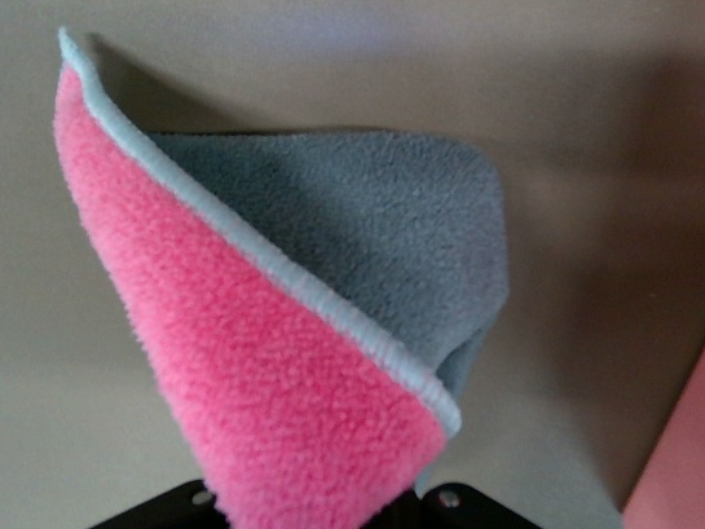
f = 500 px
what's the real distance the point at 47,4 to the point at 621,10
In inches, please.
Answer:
Just about 6.4 in.
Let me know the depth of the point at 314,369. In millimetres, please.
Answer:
It's 113 mm away.
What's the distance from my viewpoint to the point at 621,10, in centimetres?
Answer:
Roughly 13.6 cm.
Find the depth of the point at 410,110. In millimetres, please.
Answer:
Looks like 153 mm.
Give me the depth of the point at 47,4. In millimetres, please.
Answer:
It's 145 mm away.
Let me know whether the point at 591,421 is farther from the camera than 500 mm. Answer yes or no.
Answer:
no
